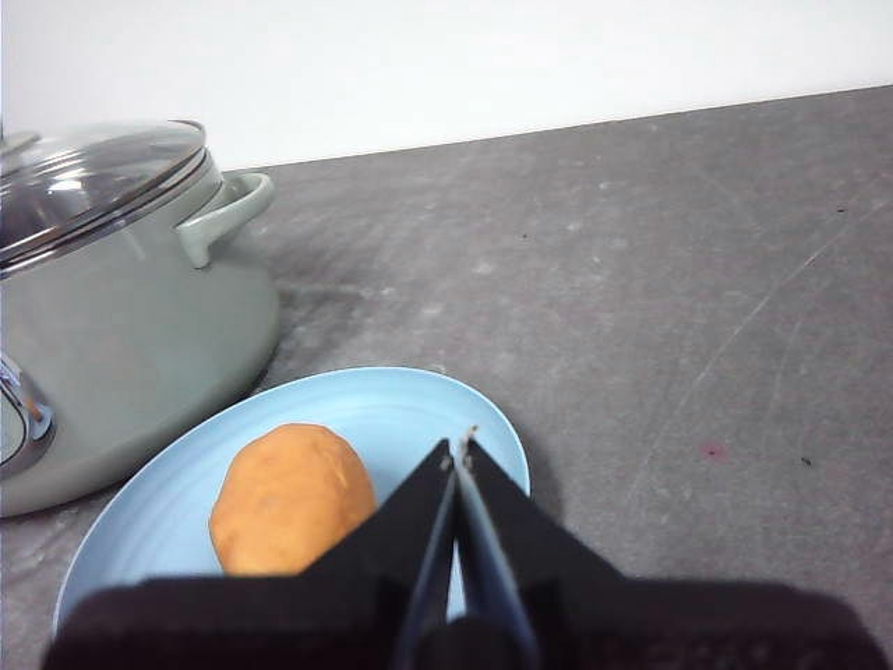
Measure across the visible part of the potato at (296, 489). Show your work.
Physical size ≈ 6.4 cm
Opposite edges: (217, 554), (351, 446)
Size in pixels = sqrt((351 - 217)^2 + (554 - 446)^2) = 172 px
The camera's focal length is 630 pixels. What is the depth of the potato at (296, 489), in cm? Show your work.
Depth = focal length * physical size / size in pixels = 630 * 6.4 / 172 = 23.4 cm
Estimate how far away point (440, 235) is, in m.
0.550
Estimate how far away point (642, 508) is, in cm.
26.5
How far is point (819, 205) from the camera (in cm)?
44.2
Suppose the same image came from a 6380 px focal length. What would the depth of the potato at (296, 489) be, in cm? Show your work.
Depth = focal length * physical size / size in pixels = 6380 * 6.4 / 172 = 237.4 cm
